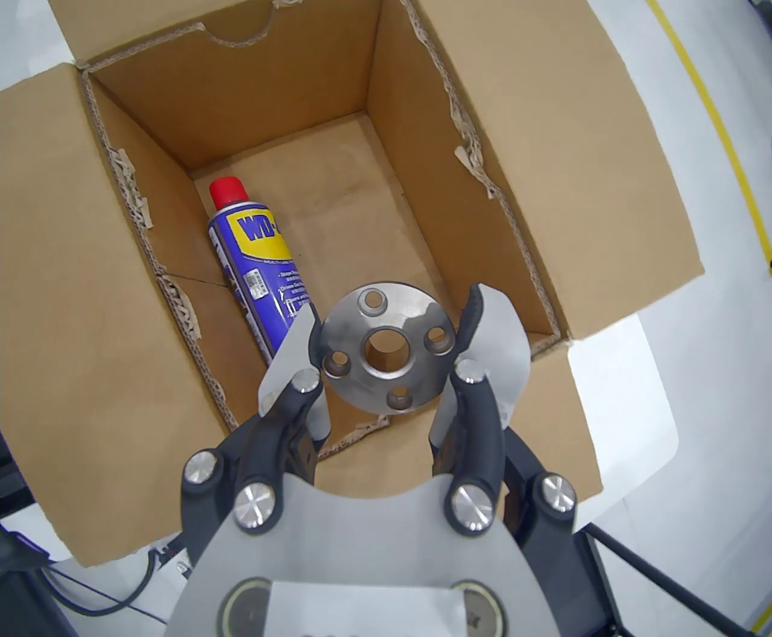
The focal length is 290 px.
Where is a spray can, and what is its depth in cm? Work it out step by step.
Location: (260, 265)
Endpoints: (227, 279), (289, 251)
Size in the image = √((289 − 227)² + (279 − 251)²) = 68 px
Real size ≈ 6.3 cm
Distance from the camera = focal length × real size ÷ size in the image = 290 × 6.3 ÷ 68 = 26.9 cm
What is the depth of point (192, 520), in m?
0.064
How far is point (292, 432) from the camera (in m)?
0.081
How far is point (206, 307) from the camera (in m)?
0.214
